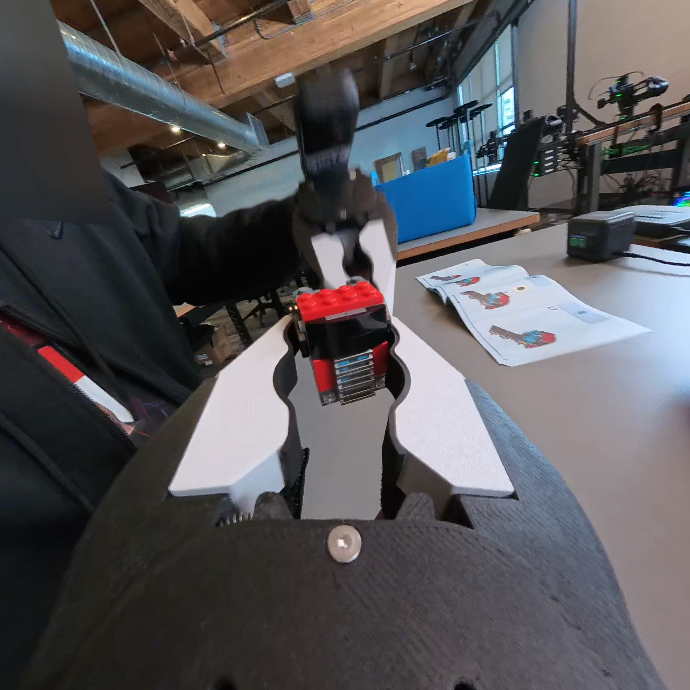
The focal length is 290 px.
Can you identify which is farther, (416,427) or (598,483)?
(598,483)

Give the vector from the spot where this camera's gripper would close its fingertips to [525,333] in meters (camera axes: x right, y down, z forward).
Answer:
(0.199, 0.002, 0.162)

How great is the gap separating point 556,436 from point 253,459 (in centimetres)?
21.3

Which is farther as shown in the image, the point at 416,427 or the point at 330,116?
the point at 330,116

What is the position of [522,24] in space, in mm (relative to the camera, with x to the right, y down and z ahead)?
(2404, -4334, 3917)

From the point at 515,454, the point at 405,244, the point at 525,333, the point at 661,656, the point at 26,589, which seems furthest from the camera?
the point at 405,244

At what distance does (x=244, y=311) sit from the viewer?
415.3 centimetres

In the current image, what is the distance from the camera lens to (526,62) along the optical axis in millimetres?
3982

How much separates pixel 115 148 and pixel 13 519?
6025mm

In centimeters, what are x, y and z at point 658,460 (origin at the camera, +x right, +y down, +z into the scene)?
(17.9, 6.6, 16.5)

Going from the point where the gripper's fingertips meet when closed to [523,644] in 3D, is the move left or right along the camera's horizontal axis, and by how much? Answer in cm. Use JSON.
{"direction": "right", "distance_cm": 2.6}

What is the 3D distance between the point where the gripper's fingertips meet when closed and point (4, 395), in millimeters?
196

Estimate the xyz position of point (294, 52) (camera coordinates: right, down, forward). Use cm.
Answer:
(-64.9, -375.9, 372.2)

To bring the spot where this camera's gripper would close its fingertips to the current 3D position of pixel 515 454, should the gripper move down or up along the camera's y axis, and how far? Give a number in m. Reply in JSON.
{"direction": "down", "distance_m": 0.042}

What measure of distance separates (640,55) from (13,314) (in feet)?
14.627

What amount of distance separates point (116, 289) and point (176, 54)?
15.836 ft

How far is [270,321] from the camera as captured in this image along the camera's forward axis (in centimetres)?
358.2

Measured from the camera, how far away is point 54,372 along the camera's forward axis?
18.5 centimetres

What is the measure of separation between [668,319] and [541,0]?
5.644 meters

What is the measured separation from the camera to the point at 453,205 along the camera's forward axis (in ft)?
3.998

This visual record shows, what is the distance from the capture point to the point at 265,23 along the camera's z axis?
142.36 inches

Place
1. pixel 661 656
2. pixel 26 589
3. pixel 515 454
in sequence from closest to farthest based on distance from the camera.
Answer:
pixel 515 454 → pixel 661 656 → pixel 26 589

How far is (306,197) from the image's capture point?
0.865 ft

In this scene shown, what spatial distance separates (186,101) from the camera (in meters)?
3.408

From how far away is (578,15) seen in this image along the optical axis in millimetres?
3051

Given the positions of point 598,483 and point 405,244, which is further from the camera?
point 405,244

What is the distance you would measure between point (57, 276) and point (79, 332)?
5.6 centimetres
